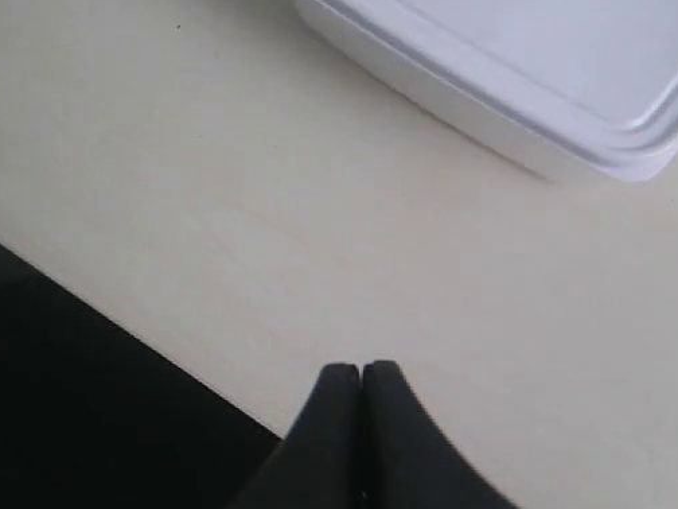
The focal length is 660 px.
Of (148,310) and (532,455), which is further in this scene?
(148,310)

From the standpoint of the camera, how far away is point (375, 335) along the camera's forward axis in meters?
0.297

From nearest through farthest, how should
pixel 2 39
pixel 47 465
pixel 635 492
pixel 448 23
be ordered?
pixel 448 23 → pixel 635 492 → pixel 47 465 → pixel 2 39

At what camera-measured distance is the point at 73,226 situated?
317mm

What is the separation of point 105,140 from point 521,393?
0.741 feet

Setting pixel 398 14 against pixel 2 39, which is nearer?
pixel 398 14

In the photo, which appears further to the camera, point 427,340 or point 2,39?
point 2,39

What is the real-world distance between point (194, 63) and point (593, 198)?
0.200 m

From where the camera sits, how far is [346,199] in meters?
0.307

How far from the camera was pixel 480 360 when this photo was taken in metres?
0.291

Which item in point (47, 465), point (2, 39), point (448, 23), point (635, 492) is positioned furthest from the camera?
point (2, 39)

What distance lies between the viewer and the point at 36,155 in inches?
12.76

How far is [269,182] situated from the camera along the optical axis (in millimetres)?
312

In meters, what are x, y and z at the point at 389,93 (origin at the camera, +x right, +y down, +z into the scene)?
(0.024, -0.077, 0.313)

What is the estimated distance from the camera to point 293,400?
0.970ft

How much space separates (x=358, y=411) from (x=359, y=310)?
0.199 meters

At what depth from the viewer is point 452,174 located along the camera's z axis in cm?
30.5

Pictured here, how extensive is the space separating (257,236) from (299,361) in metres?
0.060

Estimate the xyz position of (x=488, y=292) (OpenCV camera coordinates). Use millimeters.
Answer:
(67, 17, 295)

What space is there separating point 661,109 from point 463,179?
9.1cm

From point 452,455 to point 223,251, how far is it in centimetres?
23.5

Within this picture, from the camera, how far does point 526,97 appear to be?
24.0 cm

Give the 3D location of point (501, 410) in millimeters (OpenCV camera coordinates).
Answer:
(70, 67, 288)
